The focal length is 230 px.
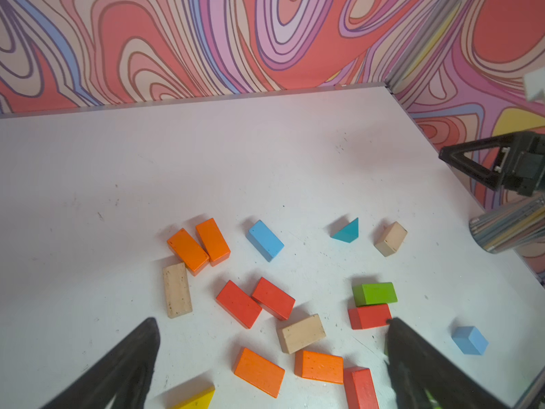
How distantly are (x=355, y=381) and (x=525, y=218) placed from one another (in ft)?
1.464

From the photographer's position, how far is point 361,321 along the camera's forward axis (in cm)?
34.8

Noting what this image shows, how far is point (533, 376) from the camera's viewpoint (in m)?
0.414

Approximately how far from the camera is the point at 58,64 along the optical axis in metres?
0.365

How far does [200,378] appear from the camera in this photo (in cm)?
28.8

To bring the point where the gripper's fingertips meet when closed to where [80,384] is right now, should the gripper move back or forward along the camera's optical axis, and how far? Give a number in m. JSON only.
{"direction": "back", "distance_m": 0.034}

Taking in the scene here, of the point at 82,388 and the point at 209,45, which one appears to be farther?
the point at 209,45

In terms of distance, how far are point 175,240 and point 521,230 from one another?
641 millimetres

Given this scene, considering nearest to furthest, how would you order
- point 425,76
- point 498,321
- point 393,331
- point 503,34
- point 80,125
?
1. point 393,331
2. point 80,125
3. point 498,321
4. point 503,34
5. point 425,76

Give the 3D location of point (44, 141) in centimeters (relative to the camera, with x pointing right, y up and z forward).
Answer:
(-37.4, 9.7, 36.7)

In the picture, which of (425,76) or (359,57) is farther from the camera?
(425,76)

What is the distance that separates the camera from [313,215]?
440mm

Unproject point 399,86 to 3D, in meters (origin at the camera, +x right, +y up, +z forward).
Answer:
(0.429, 0.375, 0.775)

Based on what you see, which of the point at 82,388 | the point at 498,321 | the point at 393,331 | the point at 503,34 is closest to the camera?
the point at 82,388

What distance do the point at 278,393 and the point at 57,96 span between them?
0.578 m

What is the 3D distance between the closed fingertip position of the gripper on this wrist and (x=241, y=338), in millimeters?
259

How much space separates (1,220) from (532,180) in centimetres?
67.2

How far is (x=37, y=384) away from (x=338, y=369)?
13.80 inches

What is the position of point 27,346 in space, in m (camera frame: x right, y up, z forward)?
(-0.281, -0.152, 0.260)

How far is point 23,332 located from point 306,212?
1.364 feet

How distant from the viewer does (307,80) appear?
0.625 meters

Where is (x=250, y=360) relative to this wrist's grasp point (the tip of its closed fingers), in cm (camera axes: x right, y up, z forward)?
(-2.6, -13.3, 19.1)

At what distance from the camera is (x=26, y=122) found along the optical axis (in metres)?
0.372

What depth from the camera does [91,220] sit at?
334 millimetres

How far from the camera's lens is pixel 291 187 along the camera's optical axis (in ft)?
1.496

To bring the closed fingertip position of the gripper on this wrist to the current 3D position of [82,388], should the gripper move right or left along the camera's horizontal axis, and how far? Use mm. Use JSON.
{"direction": "left", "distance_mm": 50}
